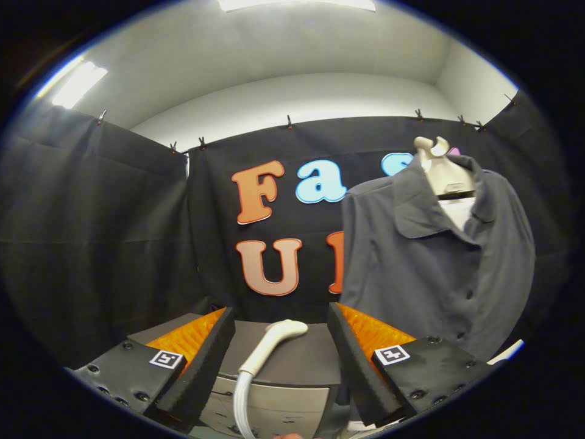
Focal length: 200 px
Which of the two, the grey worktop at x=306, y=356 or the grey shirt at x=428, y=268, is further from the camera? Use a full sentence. Between the grey worktop at x=306, y=356 and the grey shirt at x=428, y=268, the greater distance from the camera belongs to the grey worktop.
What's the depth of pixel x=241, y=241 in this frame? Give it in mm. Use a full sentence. The distance between the lens and pixel x=241, y=241 is 988 mm.
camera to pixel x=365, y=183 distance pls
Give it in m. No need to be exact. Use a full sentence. Relative to the camera, pixel x=365, y=183 sits at a depth of 0.32 m.
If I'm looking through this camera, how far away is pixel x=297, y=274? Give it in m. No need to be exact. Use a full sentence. Pixel x=297, y=274 lies at roughly 0.93 m from the camera.
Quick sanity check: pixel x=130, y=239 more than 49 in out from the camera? No
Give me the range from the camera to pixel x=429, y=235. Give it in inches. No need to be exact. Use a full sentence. The estimated depth of pixel x=429, y=235 from the camera is 9 in.
